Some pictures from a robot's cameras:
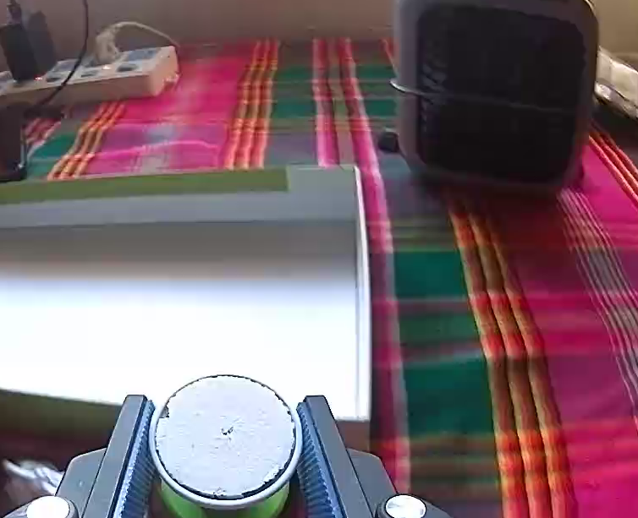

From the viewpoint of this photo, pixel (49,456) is eighteen centimetres away.
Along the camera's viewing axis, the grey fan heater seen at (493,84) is twenty-six centimetres out.
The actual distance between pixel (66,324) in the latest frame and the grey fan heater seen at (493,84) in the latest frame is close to twenty-six centimetres.
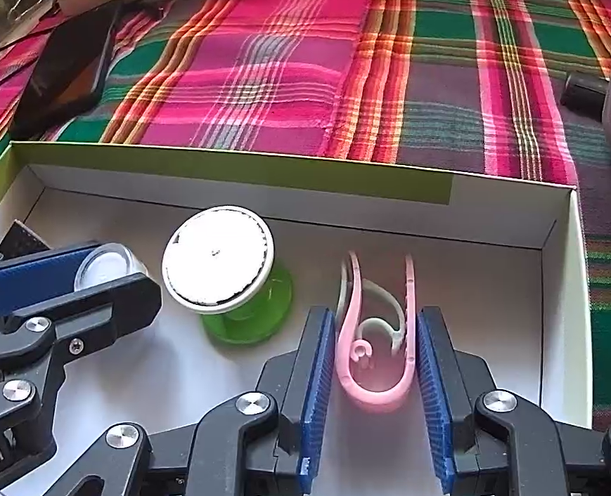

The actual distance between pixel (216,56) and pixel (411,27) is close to twelve centimetres.
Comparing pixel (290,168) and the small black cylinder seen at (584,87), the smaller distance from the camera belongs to pixel (290,168).
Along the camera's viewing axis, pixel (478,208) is thirteen centimetres out.
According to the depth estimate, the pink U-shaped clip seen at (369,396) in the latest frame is eleven centimetres from the camera.
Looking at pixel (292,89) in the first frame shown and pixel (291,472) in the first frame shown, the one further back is pixel (292,89) in the first frame shown.
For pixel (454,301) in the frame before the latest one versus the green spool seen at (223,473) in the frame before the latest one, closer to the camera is the green spool seen at (223,473) in the frame before the latest one.
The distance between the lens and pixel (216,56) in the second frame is twenty-three centimetres.
